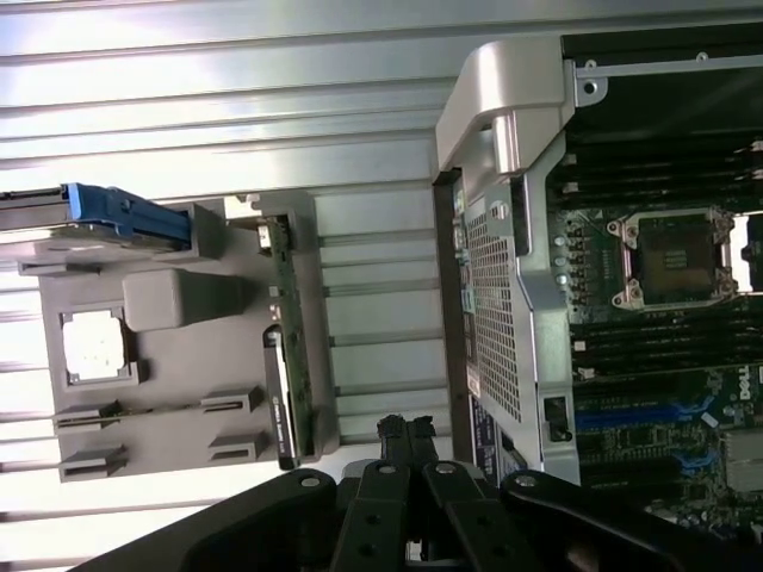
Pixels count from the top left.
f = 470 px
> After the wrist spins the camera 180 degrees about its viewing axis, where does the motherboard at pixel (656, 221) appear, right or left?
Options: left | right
left
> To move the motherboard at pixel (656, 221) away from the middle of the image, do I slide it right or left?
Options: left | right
right
